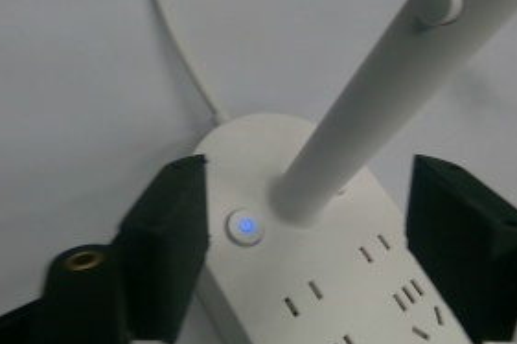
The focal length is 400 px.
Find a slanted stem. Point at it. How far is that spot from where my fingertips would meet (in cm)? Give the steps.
Where the fingertips would meet: at (308, 181), depth ≈ 11.2 cm
Slanted stem: at (398, 76), depth ≈ 10.5 cm
Ahead = object depth - fingertip depth = 10.5 - 11.2 = -0.7 cm
Right of the fingertips ≈ 2.3 cm
Down from the fingertips ≈ -2.8 cm
Total distance = √(ahead² + right² + down²) = √((-0.7)² + 2.3² + (-2.8)²) = 3.7 cm
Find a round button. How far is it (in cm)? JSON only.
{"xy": [245, 225], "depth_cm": 16.4}
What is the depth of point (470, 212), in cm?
7.7
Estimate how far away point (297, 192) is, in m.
0.158
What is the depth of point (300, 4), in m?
0.315
